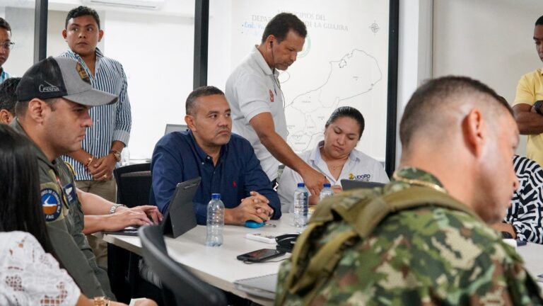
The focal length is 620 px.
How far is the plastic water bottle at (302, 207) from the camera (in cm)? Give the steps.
Endpoints: (302, 182), (300, 227)
Actual span ~ 21.7 cm
Apparent span = sqrt((302 - 300)**2 + (227 - 182)**2) = 45 px
Depth = focal length * actual span / apparent span = 620 * 21.7 / 45 = 299.0 cm
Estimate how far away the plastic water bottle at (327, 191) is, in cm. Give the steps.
Endpoints: (329, 183), (319, 200)
Actual span ~ 10.0 cm
Apparent span = sqrt((329 - 319)**2 + (200 - 183)**2) = 20 px
Depth = focal length * actual span / apparent span = 620 * 10.0 / 20 = 310.0 cm
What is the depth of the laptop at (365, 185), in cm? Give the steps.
Endpoints: (340, 184), (385, 184)
Actual span ~ 19.8 cm
Apparent span = 385 - 340 = 45 px
Depth = focal length * actual span / apparent span = 620 * 19.8 / 45 = 272.8 cm
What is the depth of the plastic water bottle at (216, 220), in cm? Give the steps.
Endpoints: (216, 193), (214, 246)
Actual span ~ 21.4 cm
Apparent span = sqrt((216 - 214)**2 + (246 - 193)**2) = 53 px
Depth = focal length * actual span / apparent span = 620 * 21.4 / 53 = 250.3 cm
